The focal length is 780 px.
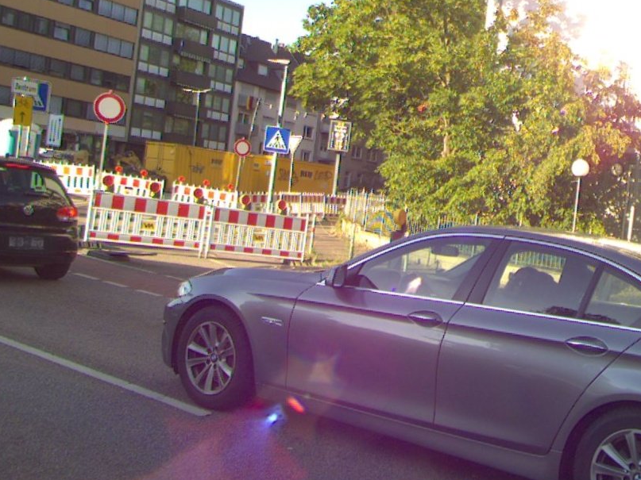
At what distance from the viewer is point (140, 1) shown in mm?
71651

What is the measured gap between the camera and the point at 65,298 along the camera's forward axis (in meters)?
9.77

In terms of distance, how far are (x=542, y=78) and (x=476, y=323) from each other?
14.1 m

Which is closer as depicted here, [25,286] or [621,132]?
[25,286]

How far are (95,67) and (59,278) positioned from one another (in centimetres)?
6199

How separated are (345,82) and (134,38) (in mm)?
53242

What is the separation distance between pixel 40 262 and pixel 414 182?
1057 centimetres

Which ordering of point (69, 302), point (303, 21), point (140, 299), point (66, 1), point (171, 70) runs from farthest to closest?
point (171, 70) > point (66, 1) > point (303, 21) > point (140, 299) > point (69, 302)

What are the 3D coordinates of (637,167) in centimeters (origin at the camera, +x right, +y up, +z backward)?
(815, 181, -1913)

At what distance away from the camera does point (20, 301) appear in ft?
30.2

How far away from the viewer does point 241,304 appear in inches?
210

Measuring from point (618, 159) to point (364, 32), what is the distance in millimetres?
7339

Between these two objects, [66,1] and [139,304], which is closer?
[139,304]

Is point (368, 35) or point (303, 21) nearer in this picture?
point (368, 35)

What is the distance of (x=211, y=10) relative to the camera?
77.8m

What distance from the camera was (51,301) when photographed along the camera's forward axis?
9451mm

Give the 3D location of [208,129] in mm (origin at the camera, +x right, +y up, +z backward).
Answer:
(-10476, 10366, -79478)

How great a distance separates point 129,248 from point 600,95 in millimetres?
10673

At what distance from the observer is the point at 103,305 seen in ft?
31.3

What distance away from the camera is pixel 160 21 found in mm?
73915

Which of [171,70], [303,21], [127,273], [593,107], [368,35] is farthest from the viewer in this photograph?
[171,70]

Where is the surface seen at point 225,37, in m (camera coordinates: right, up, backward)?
(-8.97, 19.20, -79.60)

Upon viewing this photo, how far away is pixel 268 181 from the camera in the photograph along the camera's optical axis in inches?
2029
